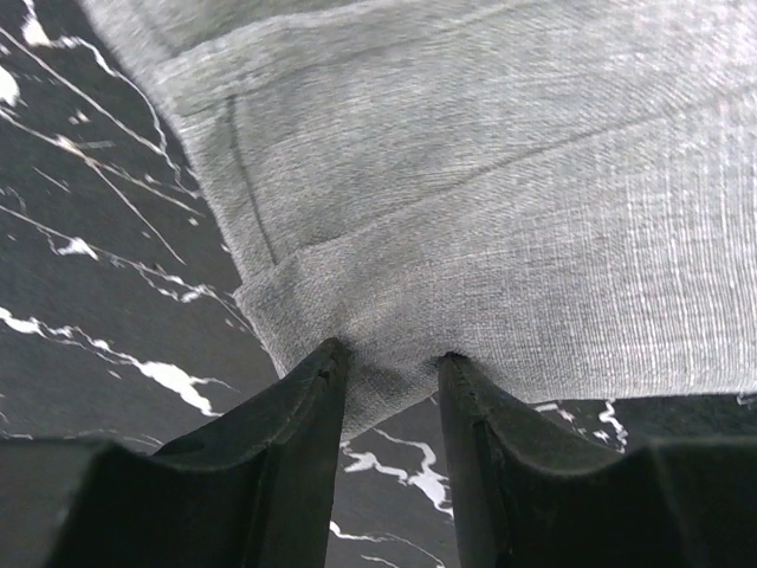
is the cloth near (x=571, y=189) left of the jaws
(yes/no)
no

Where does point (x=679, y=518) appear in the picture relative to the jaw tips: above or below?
Point (x=679, y=518) appears below the jaw tips in the picture.

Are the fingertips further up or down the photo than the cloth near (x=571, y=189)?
In the photo, the fingertips appear further down.

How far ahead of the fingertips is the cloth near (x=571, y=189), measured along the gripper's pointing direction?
Estimated 1.5 cm.

